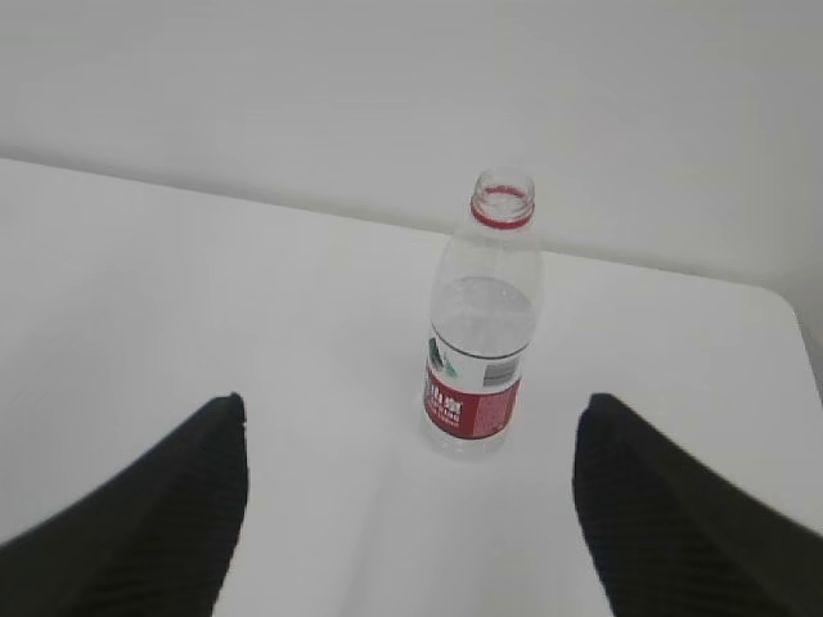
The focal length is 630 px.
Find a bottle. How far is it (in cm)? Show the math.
Pixel: (486, 295)
Edge pixels: (430, 299), (536, 322)
Size in pixels = sqrt((536 - 430)^2 + (322 - 299)^2) = 108 px
Actual size: about 6.1 cm
Distance = focal length * actual size / size in pixels = 630 * 6.1 / 108 = 35.6 cm
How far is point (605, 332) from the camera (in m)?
0.533
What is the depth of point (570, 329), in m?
0.534
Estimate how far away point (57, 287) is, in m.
0.543
